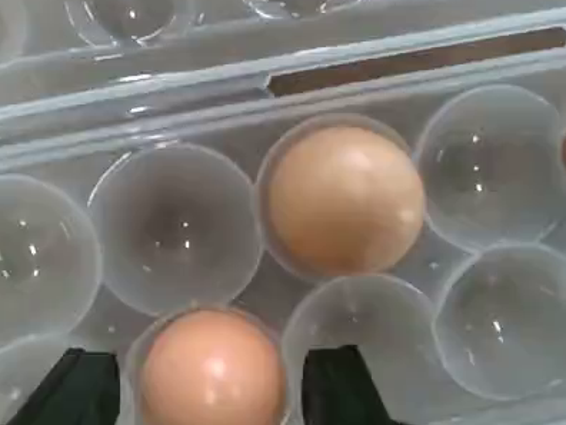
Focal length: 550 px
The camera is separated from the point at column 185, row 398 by 14.0 cm.
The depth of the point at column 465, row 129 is 16.5 cm.
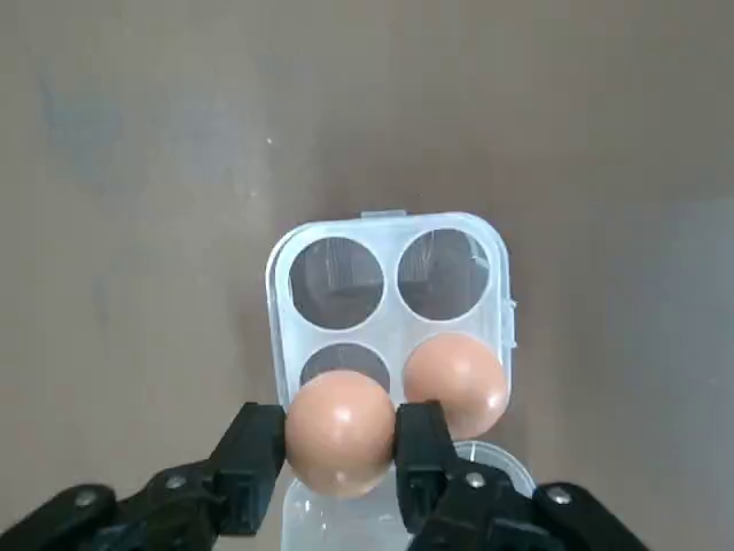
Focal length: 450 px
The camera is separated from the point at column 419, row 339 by 19.3 cm.
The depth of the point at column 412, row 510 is 10.5 cm.
